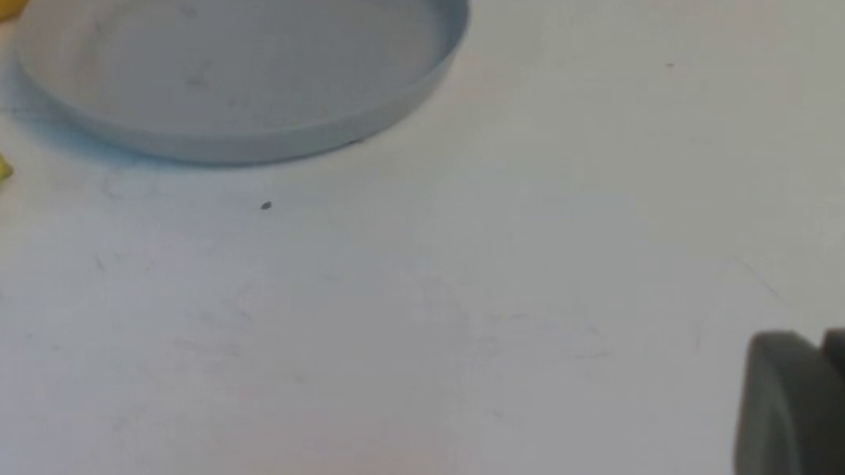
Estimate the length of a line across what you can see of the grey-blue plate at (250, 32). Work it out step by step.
True size ≈ 19.1 cm
Edges: (17, 62), (468, 17)
Apparent size = √((468 − 17)² + (62 − 17)²) = 453 px
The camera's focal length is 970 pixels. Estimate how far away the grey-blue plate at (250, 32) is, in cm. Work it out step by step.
Distance = focal length × true size / apparent size = 970 × 19.1 / 453 = 40.9 cm
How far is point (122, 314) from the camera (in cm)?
31.9
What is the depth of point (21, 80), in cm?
41.9
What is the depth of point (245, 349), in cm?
30.8
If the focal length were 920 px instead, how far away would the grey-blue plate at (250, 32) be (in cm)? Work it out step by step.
Distance = focal length × true size / apparent size = 920 × 19.1 / 453 = 38.8 cm
